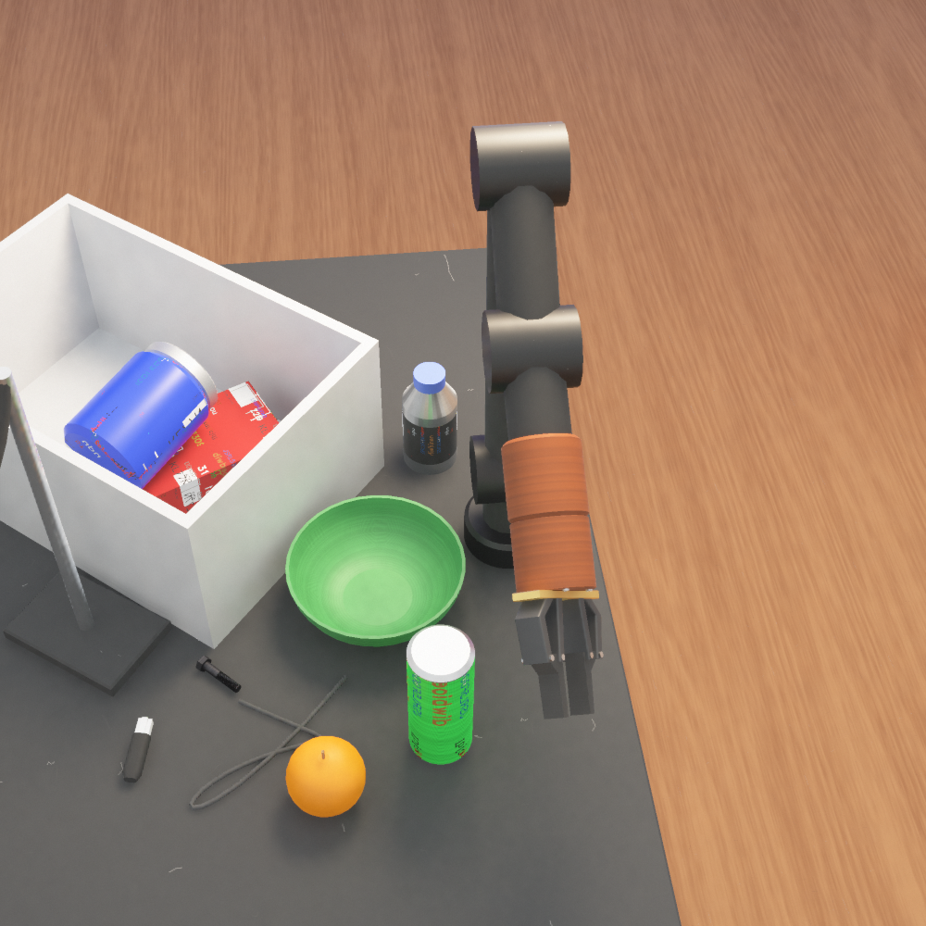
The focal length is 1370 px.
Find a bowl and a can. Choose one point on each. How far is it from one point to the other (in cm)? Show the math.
Bowl: at (375, 569), depth ≈ 126.3 cm
Can: at (440, 694), depth ≈ 104.9 cm
Difference in the image plane ≈ 10.1 cm
Depth difference = 126.3 - 104.9 = 21.4 cm
Distance = √(difference in the image plane² + depth difference²) = √(10.1² + 21.4²) = 23.7 cm
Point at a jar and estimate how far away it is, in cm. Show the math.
Location: (143, 413)
Opposite edges: (109, 381), (178, 449)
Apparent size = √((178 - 109)² + (449 - 381)²) = 97 px
Actual size ≈ 8.4 cm
Depth = focal length × actual size / apparent size = 1370 × 8.4 / 97 = 118.6 cm
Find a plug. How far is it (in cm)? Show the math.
Location: (138, 750)
Opposite edges: (129, 781), (146, 718)
Apparent size = √((146 - 129)² + (781 - 718)²) = 65 px
Actual size ≈ 5.6 cm
Depth = focal length × actual size / apparent size = 1370 × 5.6 / 65 = 118.0 cm
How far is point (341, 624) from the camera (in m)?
1.219
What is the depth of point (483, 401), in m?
1.414
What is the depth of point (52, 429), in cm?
137.6
